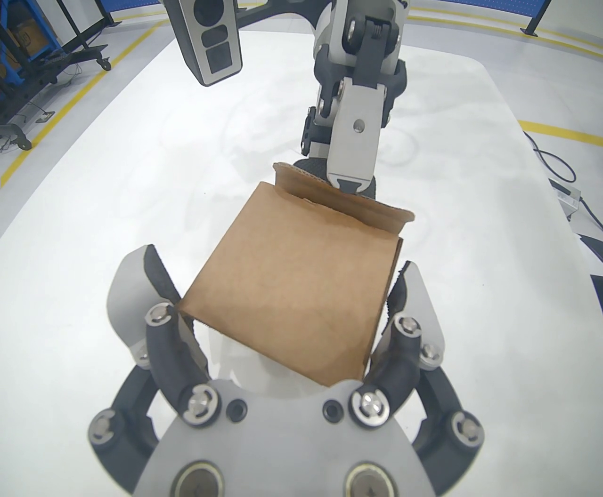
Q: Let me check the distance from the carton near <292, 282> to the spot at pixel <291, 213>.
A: approx 3.9 cm
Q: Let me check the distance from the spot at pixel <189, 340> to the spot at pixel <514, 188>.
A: approx 34.3 cm
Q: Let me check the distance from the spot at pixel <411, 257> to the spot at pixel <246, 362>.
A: approx 16.2 cm
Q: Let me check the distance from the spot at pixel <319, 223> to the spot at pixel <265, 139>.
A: approx 19.9 cm
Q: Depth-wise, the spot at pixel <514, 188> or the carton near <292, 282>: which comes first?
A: the carton near <292, 282>
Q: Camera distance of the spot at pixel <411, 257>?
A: Maybe 19.7 cm.
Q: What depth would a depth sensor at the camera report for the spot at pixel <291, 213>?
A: Close to 12.0 cm.
